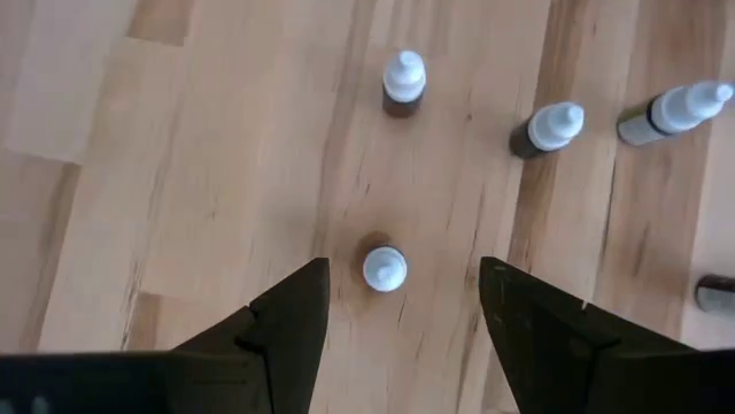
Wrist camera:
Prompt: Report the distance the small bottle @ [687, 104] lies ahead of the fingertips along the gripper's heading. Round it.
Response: 6cm

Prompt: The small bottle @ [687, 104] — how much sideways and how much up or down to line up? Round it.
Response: right 11cm / up 4cm

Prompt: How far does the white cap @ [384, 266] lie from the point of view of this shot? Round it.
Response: 15cm

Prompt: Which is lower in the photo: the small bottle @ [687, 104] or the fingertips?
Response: the fingertips

